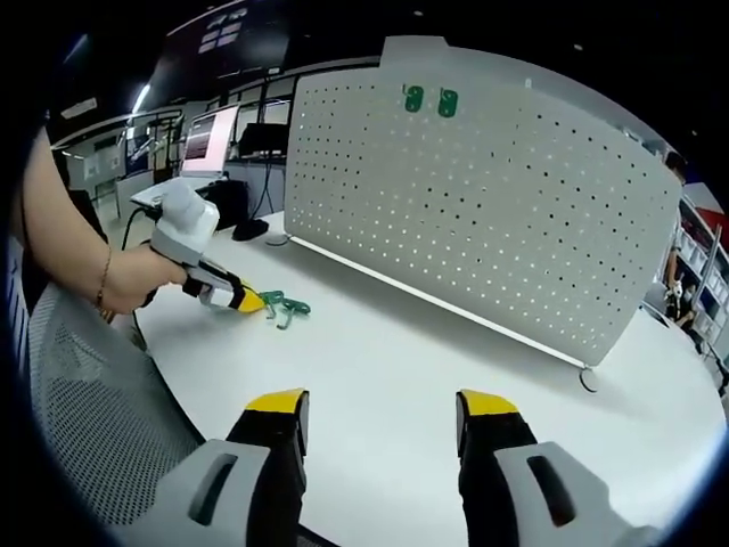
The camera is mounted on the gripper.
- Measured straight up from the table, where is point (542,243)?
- 16.3 cm
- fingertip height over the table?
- 11.5 cm
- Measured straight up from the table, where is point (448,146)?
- 25.0 cm
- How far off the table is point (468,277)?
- 6.8 cm
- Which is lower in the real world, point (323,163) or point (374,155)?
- point (323,163)
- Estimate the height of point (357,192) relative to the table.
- 14.5 cm
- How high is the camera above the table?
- 22.5 cm
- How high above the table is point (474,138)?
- 27.2 cm
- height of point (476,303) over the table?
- 3.2 cm
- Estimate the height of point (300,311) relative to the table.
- 0.0 cm
